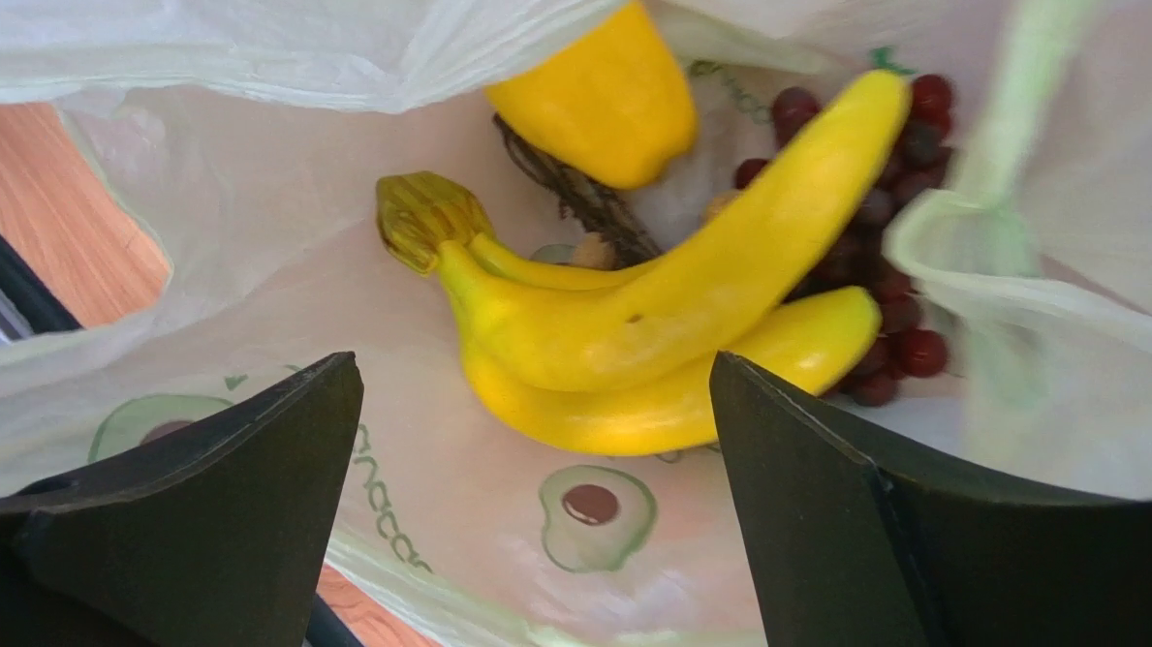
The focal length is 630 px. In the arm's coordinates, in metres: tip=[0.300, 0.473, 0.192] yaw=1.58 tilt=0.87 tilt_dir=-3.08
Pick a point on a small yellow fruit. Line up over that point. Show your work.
Small yellow fruit: pixel (601, 95)
Spot straight below the gripper: (547, 345)
Offset right in the picture ≈ 0.020 m
Offset up in the picture ≈ 0.093 m
Picture right, in the arm's axes = (cos(yaw), sin(yaw)) = (cos(1.58), sin(1.58)) = (-0.009, 1.000)
Picture up, in the arm's axes = (-sin(yaw), cos(yaw)) = (-1.000, -0.009)
Move = offset right × picture right + offset up × picture up = 0.020 × (-0.009, 1.000) + 0.093 × (-1.000, -0.009) = (-0.093, 0.019) m
New position = tip + move = (0.300, 0.473) + (-0.093, 0.019) = (0.207, 0.492) m
Distance to move = √((-0.093)² + 0.019²) = 0.095 m
Lined up already (within 0.02 m)? 0.095 ≥ 0.02, so no
